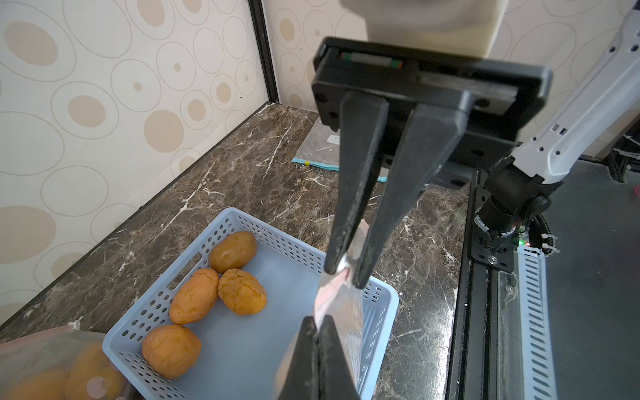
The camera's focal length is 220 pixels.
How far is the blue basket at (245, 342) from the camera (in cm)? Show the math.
Real size ~ 22.7 cm
Edges: (153, 284), (285, 351)
Size in pixels = sqrt((285 - 153)**2 + (351 - 284)**2) = 148 px
Distance = focal length * real size / size in pixels = 220 * 22.7 / 148 = 33.7 cm
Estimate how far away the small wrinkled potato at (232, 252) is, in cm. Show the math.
Real size ~ 5.9 cm
Edges: (223, 240), (243, 266)
Size in pixels = sqrt((243 - 223)**2 + (266 - 240)**2) = 33 px
Distance = focal length * real size / size in pixels = 220 * 5.9 / 33 = 39.3 cm
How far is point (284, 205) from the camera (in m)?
0.539
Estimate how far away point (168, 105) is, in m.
0.586
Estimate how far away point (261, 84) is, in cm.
85.1
